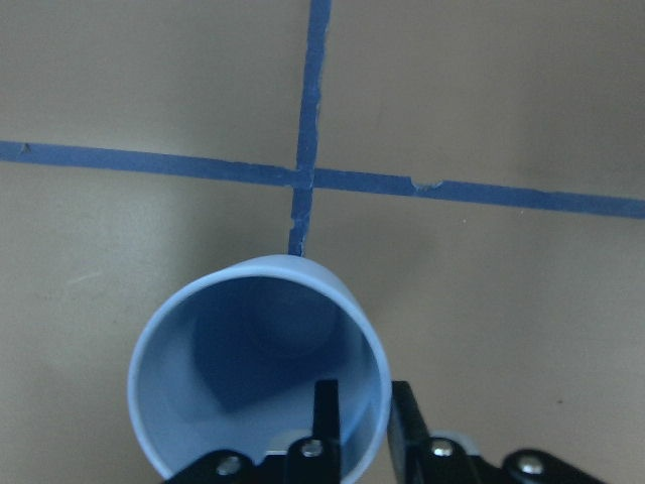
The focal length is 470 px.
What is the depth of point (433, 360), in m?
0.251
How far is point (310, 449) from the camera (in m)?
0.114
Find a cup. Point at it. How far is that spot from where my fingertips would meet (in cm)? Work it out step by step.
Where the fingertips would meet: at (361, 411), depth ≈ 16.0 cm
Cup: at (232, 355), depth ≈ 21.1 cm
Ahead = object depth − fingertip depth = 21.1 − 16.0 = 5.1 cm
Right of the fingertips ≈ -5.4 cm
Down from the fingertips ≈ -0.7 cm
Straight-line distance = √(ahead² + right² + down²) = √(5.1² + (-5.4)² + (-0.7)²) = 7.5 cm
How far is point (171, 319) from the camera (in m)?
0.152
